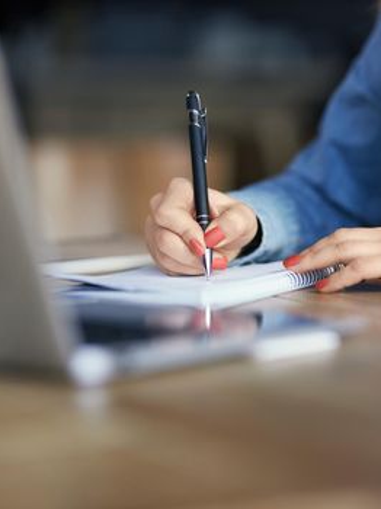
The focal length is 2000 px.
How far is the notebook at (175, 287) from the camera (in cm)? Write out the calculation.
Edge pixels: (61, 278), (333, 267)
True size: about 15.3 cm
Size in pixels = sqrt((333 - 61)^2 + (278 - 267)^2) = 272 px
Distance = focal length * true size / size in pixels = 2000 * 15.3 / 272 = 112.5 cm
